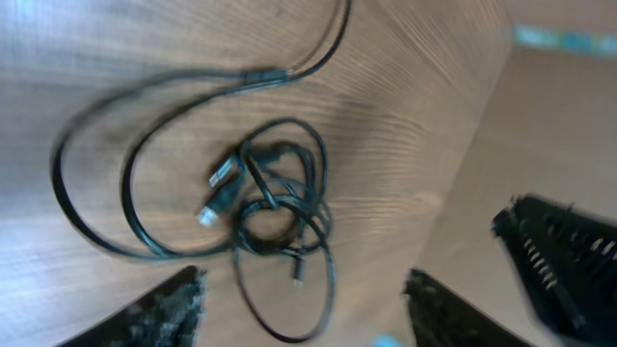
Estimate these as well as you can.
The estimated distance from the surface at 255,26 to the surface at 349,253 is 360 millimeters.
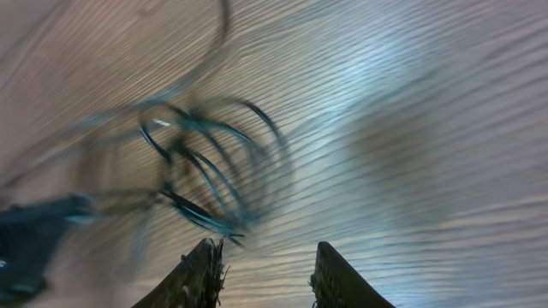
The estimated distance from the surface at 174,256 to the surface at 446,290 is 297 millimeters.
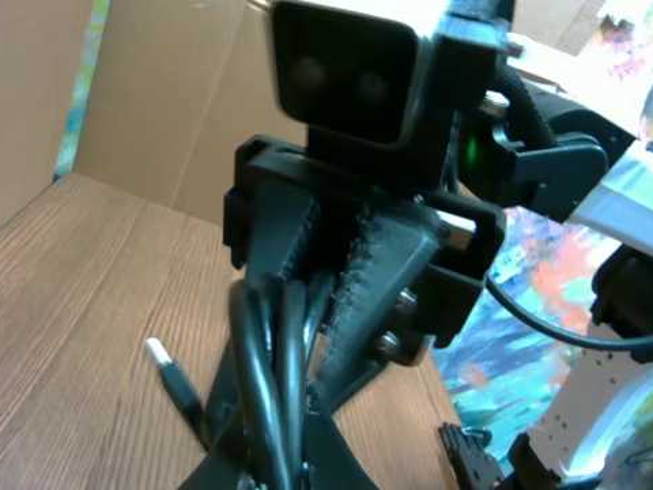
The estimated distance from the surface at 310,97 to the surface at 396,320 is 84 millimeters.
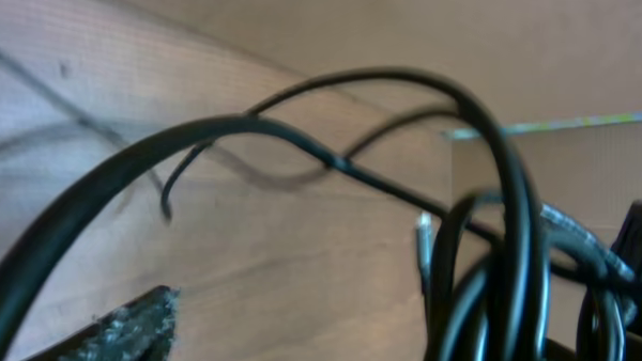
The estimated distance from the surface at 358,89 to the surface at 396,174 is 215 millimeters.
